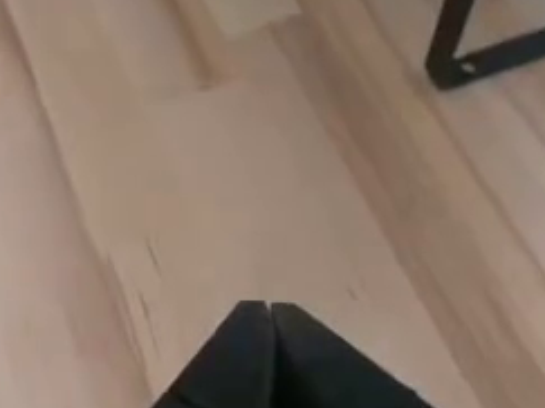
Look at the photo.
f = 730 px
<question>Distance of the spot at (238, 142) from the lens?
(A) 12.8 inches
(B) 18.3 inches
(C) 8.9 inches
(D) 6.2 inches</question>
<answer>A</answer>
<question>In this photo, does the spot at (516, 84) lie less than 7 inches from the point the shot was taken from?
(A) No
(B) Yes</question>
<answer>A</answer>
<question>How much distance separates the camera from the spot at (268, 234)?
(A) 7.0 inches
(B) 11.9 inches</question>
<answer>B</answer>
<question>I'd like the distance from the camera to the spot at (499, 279).
(A) 5.8 inches
(B) 11.7 inches
(C) 2.8 inches</question>
<answer>B</answer>
<question>what is distance of the spot at (407, 95) to the camera
(A) 24.5 inches
(B) 13.4 inches
(C) 7.3 inches</question>
<answer>B</answer>
<question>Where along the depth axis is the spot at (528, 323), counting from the camera?
(A) 7.3 inches
(B) 11.4 inches</question>
<answer>B</answer>
